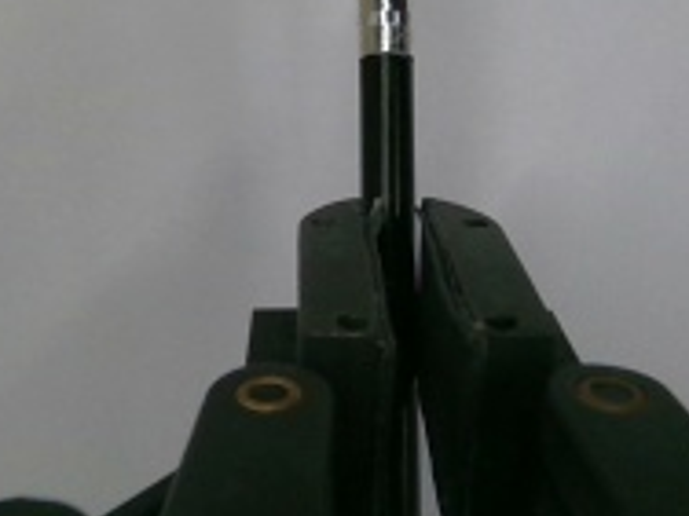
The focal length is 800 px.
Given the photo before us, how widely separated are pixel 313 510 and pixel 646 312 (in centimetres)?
9.9

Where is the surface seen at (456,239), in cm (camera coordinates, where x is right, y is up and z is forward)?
(1.3, 0.2, 9.2)

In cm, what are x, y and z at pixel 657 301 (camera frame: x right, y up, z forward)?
(5.4, -0.7, 14.1)

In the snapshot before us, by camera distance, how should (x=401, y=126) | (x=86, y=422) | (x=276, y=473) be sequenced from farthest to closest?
(x=86, y=422)
(x=401, y=126)
(x=276, y=473)

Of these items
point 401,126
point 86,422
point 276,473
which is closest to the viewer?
point 276,473

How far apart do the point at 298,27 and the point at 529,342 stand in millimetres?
100

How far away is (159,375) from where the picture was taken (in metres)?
0.141

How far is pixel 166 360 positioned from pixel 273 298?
0.022m

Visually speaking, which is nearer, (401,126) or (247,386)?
(247,386)

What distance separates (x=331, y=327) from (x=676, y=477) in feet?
0.103

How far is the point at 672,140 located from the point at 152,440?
10.8 centimetres

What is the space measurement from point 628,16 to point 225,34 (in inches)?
3.09

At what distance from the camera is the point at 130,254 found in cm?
14.6

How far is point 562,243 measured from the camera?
14.4cm

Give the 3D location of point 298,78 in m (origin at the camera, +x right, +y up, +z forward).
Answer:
(-0.009, 0.035, 0.153)

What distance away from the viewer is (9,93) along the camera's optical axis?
154 mm

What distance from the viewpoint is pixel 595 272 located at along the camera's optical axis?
5.61 inches

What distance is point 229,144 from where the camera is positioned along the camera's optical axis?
0.150 m

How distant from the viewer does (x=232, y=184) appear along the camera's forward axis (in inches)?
5.84

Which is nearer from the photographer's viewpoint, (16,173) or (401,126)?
(401,126)

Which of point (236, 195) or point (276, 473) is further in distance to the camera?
point (236, 195)

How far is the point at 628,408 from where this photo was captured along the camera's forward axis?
0.071 meters

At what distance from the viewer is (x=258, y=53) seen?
0.507 feet
